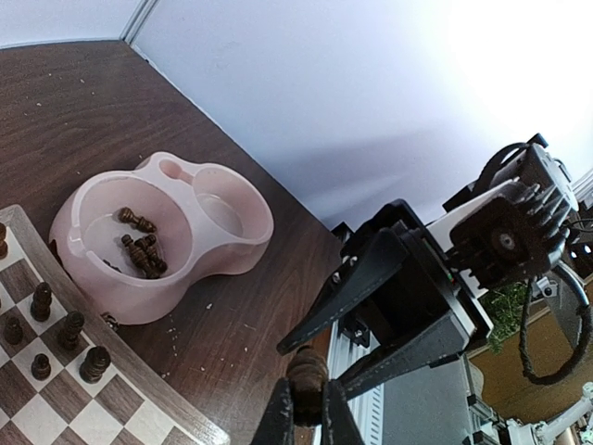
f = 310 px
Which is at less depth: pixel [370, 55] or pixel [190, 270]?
pixel [190, 270]
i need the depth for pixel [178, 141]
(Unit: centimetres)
47.8
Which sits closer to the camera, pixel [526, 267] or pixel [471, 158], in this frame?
pixel [526, 267]
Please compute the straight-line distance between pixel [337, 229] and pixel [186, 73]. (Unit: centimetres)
51.4
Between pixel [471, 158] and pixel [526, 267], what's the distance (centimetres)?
58.9
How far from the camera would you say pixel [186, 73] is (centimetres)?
61.9
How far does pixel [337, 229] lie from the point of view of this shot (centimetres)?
73.8
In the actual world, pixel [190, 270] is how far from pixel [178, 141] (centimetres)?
28.8
